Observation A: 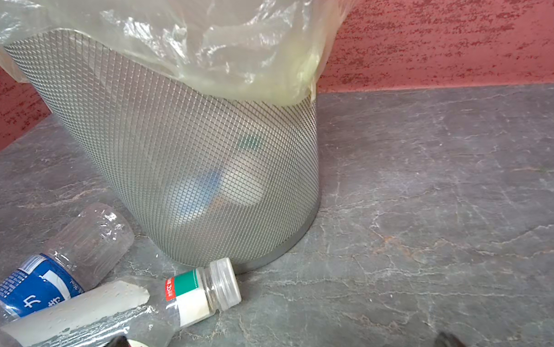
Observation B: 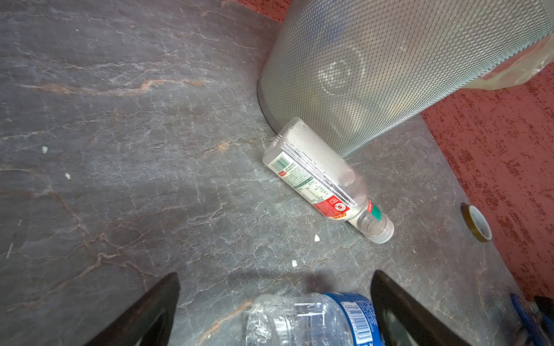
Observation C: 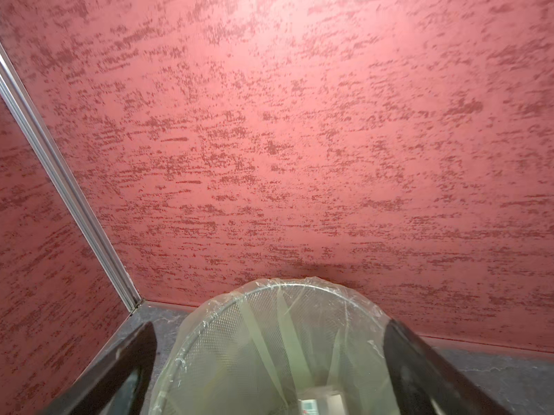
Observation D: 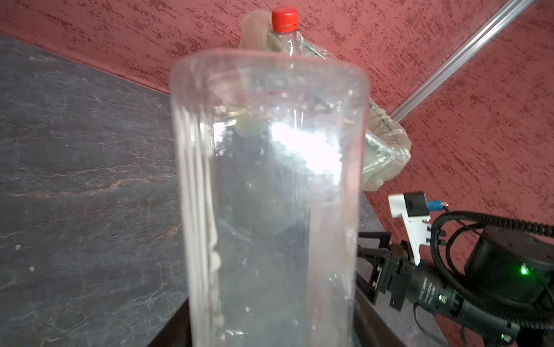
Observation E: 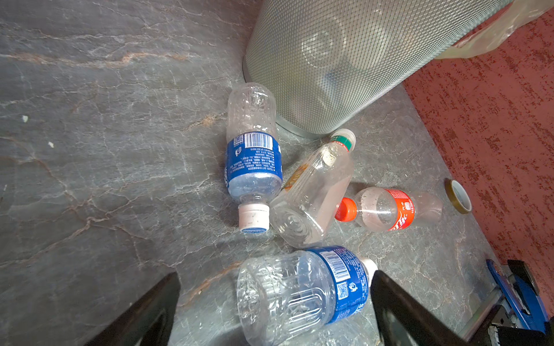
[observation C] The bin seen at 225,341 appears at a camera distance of 33.4cm.
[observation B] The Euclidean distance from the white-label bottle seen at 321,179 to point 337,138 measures 8.0cm.
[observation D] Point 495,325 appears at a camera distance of 21.8cm.
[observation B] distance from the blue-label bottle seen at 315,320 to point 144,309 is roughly 15.7cm
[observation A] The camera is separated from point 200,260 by 30.8cm.
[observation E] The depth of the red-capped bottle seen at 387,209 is 27.2cm.
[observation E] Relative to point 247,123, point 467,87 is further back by 39.5cm.
